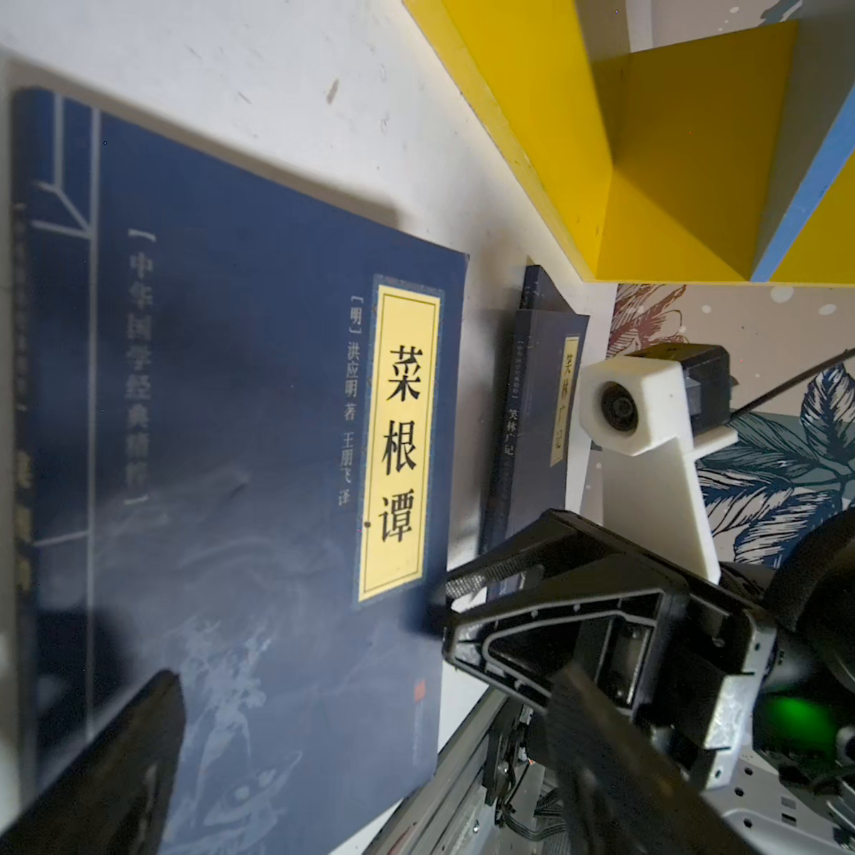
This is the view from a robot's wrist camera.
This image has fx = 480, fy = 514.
Q1. Say the book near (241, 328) is blown leftward. Does it drift toward the middle or the edge of the image?
A1. the edge

Q2. Splitting the photo down the middle, which half would be safe to throw away if the book is needed, right or left?
A2. right

